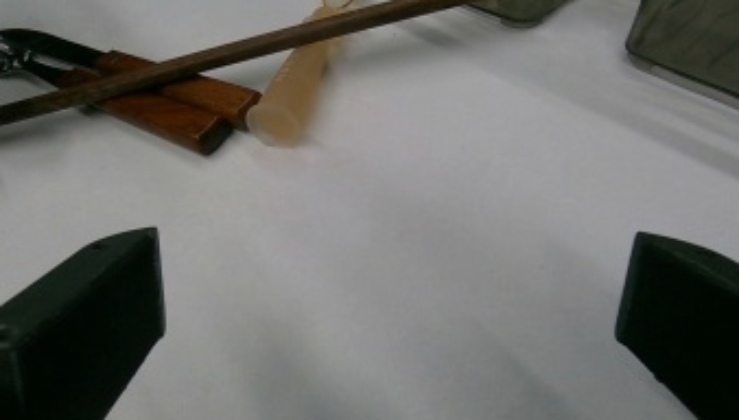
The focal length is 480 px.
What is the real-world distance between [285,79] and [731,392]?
0.156 m

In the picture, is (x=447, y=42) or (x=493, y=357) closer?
(x=493, y=357)

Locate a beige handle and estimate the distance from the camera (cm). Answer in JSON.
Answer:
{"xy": [300, 86], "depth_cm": 17.9}

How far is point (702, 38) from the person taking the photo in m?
0.164

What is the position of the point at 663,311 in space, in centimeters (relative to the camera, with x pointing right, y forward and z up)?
(4.5, 7.6, -1.6)

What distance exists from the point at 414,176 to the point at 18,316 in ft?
0.403

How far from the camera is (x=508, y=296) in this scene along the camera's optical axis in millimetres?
132

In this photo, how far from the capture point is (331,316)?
13.3 centimetres

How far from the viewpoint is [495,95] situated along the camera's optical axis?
183mm

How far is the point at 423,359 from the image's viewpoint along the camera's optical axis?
123mm

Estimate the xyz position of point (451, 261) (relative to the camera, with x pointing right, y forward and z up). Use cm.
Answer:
(2.4, 14.0, -1.5)

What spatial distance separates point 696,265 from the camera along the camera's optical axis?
7.1 centimetres

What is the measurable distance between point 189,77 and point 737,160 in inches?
7.70

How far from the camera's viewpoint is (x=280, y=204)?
16.0 centimetres

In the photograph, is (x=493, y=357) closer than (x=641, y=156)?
Yes

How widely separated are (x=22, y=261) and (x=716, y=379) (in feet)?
0.624

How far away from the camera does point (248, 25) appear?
0.237 metres

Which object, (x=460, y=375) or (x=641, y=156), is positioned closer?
(x=460, y=375)
